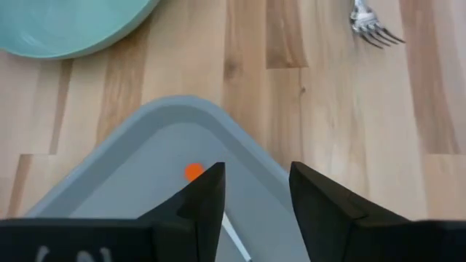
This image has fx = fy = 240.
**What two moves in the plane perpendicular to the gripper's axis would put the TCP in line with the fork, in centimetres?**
Right by 12.2cm, up by 7.2cm.

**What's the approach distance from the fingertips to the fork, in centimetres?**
16.1cm.

